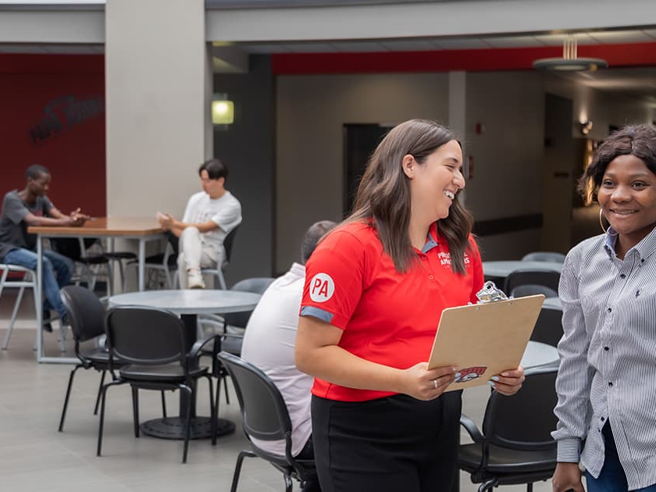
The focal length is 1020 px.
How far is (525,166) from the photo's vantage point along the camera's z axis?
16122 millimetres

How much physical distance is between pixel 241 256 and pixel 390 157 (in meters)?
11.8

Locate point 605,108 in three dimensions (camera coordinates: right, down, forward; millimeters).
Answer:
(5399, -2682, 20051)

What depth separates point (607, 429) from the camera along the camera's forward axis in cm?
232

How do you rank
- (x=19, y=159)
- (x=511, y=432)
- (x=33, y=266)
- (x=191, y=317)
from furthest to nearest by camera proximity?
(x=19, y=159) → (x=33, y=266) → (x=191, y=317) → (x=511, y=432)

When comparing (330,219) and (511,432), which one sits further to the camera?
(330,219)

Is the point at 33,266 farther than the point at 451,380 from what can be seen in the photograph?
Yes

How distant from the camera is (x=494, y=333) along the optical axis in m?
2.21

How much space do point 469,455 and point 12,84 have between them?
11.2m

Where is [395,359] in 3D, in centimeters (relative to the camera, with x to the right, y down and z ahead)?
(15, 25, 229)

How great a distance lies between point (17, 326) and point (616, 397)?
343 inches

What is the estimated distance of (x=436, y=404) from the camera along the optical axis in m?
2.36

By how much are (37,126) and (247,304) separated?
8.55 meters

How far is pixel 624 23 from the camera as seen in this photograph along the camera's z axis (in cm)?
845

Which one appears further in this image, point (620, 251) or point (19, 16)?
point (19, 16)

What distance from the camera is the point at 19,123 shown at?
1351 centimetres

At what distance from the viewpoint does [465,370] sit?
2201 millimetres

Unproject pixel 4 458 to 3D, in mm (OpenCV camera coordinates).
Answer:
(-1718, 1129, 5396)

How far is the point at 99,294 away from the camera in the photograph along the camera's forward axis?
504 inches

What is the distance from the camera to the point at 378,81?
14.3m

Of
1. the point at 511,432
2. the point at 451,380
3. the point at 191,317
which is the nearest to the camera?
the point at 451,380

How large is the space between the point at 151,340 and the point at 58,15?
5.08m

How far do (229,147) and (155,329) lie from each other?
8.78 metres
